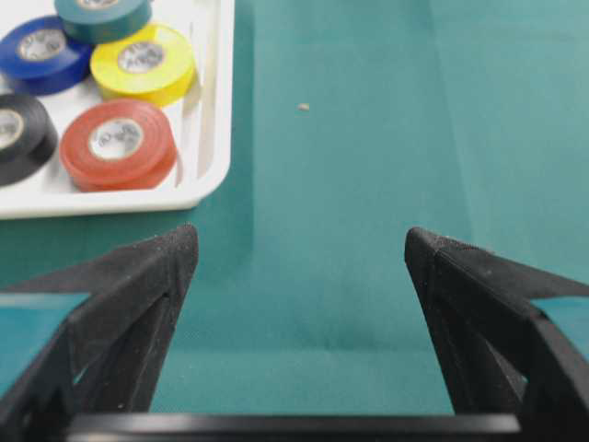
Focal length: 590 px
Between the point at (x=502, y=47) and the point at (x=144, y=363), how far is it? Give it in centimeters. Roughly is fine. They're about 42 centimeters apart.
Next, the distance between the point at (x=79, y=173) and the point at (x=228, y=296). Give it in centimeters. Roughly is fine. Around 13 centimeters, point to point.
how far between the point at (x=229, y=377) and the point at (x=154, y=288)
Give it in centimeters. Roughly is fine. It's about 20 centimeters.
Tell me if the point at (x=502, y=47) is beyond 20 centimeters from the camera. Yes.
